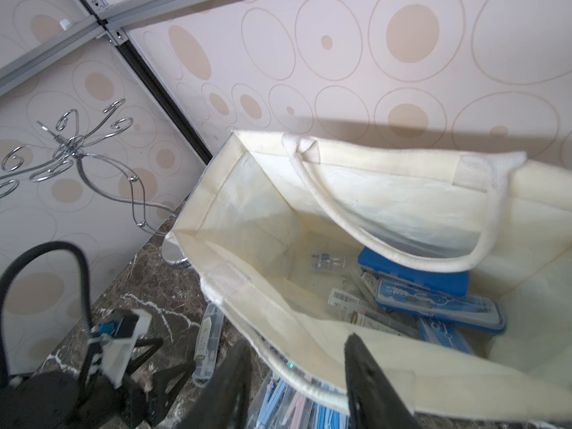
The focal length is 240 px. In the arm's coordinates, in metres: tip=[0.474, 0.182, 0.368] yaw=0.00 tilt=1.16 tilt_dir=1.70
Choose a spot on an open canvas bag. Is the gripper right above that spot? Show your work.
Open canvas bag: at (245, 208)
Spot straight below the gripper: (336, 381)
Offset right in the image ≈ -0.118 m
Offset up in the image ≈ 0.202 m
Image right, in the arm's axes = (cos(yaw), sin(yaw)) = (cos(0.00), sin(0.00)) = (1.000, 0.000)
Image up, in the arm's axes = (-sin(yaw), cos(yaw)) = (0.000, 1.000)
Move = offset right × image right + offset up × image up = -0.118 × (1.000, 0.000) + 0.202 × (0.000, 1.000) = (-0.118, 0.202) m
New position = tip + move = (0.474, 0.182) + (-0.118, 0.202) = (0.356, 0.384) m
Length of the move = √((-0.118)² + 0.202²) = 0.234 m
Lined up (within 0.02 m)? 0.234 ≥ 0.02, so no
